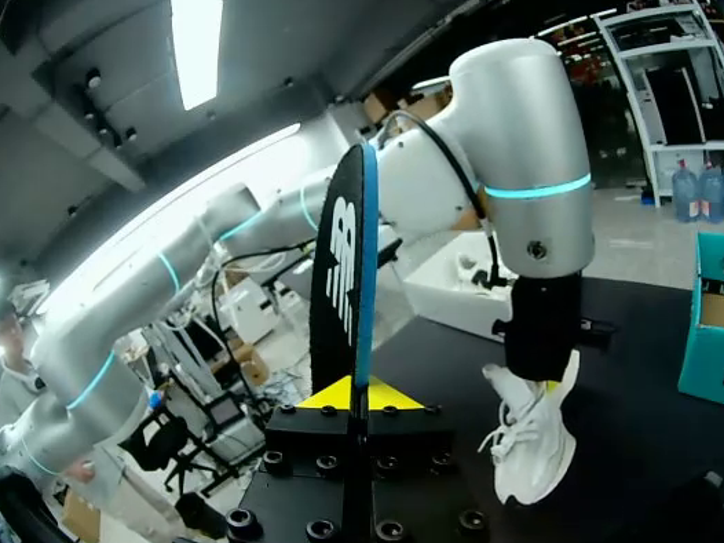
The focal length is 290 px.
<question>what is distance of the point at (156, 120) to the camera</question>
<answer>Roughly 274 centimetres.</answer>
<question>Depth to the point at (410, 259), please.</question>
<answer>362 centimetres from the camera.</answer>
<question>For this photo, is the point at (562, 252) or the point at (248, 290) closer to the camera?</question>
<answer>It's the point at (562, 252).</answer>
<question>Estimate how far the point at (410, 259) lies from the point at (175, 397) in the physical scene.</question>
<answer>~303 centimetres</answer>
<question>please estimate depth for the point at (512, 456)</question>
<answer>Its depth is about 27 centimetres.</answer>
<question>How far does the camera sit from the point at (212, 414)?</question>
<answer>I'd say 163 centimetres.</answer>
